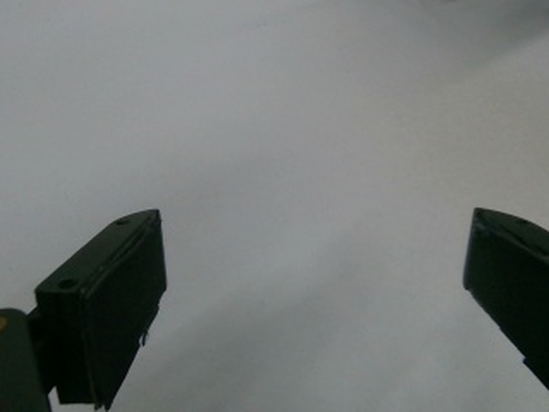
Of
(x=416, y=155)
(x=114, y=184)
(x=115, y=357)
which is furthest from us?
(x=416, y=155)

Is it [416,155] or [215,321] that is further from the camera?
[416,155]

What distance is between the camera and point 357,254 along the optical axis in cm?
15.5

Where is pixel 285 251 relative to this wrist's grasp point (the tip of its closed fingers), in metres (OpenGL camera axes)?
(-0.005, -0.011, -0.040)

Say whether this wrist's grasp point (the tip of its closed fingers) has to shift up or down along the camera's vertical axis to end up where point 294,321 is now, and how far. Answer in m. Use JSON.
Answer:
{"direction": "down", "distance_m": 0.034}

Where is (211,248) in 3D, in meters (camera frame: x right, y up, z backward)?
(-0.025, -0.017, -0.151)

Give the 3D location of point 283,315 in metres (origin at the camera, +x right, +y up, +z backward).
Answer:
(0.003, -0.040, -0.136)

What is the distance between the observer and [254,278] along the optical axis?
144 mm

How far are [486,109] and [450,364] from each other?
6.72 inches

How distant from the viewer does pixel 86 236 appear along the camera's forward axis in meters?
0.150

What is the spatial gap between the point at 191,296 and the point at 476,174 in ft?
0.505

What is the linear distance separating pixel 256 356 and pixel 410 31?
0.275 meters

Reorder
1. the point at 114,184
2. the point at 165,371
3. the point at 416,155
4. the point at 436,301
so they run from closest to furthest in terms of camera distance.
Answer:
1. the point at 165,371
2. the point at 436,301
3. the point at 114,184
4. the point at 416,155

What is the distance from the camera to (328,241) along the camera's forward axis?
0.518ft

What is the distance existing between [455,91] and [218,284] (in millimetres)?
200

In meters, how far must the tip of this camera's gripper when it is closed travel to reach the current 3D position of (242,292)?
0.042

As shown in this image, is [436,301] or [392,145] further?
[392,145]

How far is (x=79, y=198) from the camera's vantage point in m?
0.162

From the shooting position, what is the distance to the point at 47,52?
0.232 metres

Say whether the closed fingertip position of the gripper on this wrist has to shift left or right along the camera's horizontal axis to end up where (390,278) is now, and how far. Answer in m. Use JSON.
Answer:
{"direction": "right", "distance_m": 0.037}

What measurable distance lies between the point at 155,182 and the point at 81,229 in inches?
1.45

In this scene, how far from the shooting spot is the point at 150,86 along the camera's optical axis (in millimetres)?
217

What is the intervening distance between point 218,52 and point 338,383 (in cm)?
21.3

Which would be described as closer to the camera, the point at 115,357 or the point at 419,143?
the point at 115,357

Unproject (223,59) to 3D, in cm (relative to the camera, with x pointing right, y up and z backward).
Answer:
(-3.3, 9.6, -24.3)

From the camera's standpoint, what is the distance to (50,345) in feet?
0.206

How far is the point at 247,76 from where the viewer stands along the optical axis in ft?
0.762
